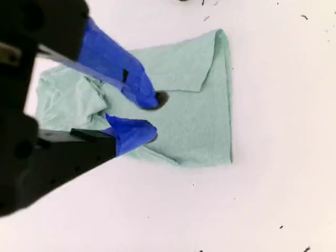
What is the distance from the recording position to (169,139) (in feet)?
0.96

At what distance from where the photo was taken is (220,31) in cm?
27.8

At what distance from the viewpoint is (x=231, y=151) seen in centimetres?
26.1

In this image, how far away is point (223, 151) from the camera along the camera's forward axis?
0.858ft

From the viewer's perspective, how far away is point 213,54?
27.4 cm

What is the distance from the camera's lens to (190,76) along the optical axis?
0.939 ft

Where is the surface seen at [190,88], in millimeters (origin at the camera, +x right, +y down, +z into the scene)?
(25, -45, 284)

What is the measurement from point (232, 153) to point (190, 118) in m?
0.06

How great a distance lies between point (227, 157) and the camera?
0.848 ft

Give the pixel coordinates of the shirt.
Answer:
(194, 121)

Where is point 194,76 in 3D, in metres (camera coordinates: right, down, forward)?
(0.030, -0.059, 0.283)

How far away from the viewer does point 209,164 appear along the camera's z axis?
0.878 feet
